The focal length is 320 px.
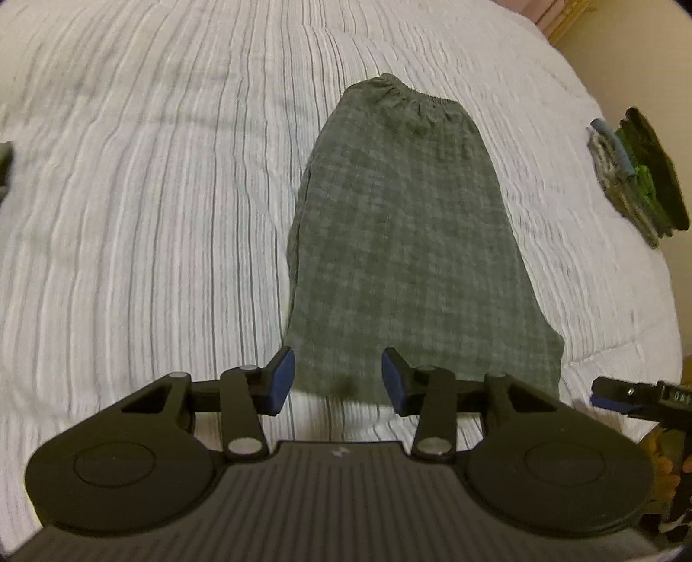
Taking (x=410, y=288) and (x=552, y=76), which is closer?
(x=410, y=288)

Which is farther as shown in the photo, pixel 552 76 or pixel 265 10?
pixel 552 76

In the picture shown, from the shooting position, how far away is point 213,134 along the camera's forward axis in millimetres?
260

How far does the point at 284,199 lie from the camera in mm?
257

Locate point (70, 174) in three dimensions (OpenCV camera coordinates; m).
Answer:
(-0.230, -0.088, 0.193)

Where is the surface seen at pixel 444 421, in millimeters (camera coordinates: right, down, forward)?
(26, 35, 71)

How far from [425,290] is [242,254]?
0.14 meters

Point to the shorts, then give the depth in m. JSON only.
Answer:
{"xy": [411, 241], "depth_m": 0.268}

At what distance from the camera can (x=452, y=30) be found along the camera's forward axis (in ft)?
1.77

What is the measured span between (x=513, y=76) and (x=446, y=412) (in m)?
0.77

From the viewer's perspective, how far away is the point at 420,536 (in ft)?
0.12

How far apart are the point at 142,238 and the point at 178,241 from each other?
2.8 centimetres

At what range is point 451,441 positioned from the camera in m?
0.06

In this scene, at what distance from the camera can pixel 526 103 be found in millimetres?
513

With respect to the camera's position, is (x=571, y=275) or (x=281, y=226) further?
(x=571, y=275)

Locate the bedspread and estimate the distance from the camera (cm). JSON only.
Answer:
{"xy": [151, 207], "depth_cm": 21.2}

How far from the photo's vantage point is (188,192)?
228 millimetres

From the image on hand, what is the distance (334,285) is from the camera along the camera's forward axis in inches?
9.11

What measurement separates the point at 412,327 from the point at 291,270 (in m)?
0.10
